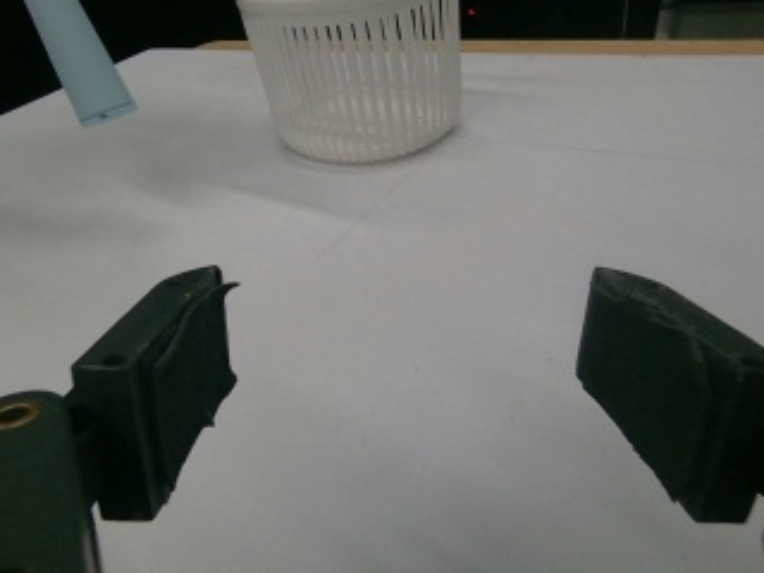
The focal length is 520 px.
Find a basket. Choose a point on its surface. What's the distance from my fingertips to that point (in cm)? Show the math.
Where the fingertips would meet: pixel (403, 316), depth ≈ 11.2 cm
Basket: pixel (356, 58), depth ≈ 27.3 cm
Ahead = object depth − fingertip depth = 27.3 − 11.2 = 16.1 cm
Right of the fingertips ≈ -1.1 cm
Down from the fingertips ≈ -12.6 cm
Straight-line distance = √(ahead² + right² + down²) = √(16.1² + (-1.1)² + (-12.6)²) = 20.5 cm
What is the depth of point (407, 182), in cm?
28.7
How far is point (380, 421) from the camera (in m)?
0.170
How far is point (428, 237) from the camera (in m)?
0.244
